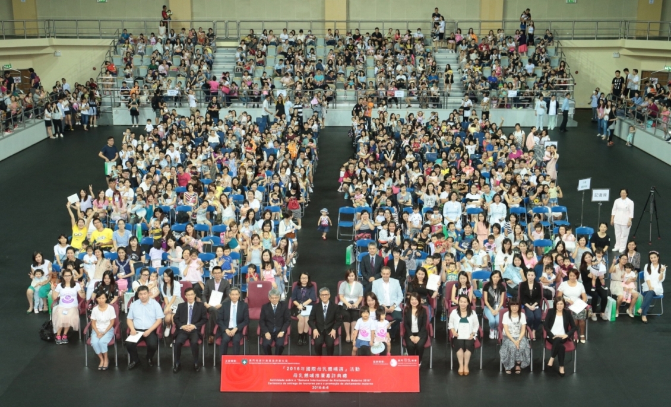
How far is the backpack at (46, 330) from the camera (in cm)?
1146.9
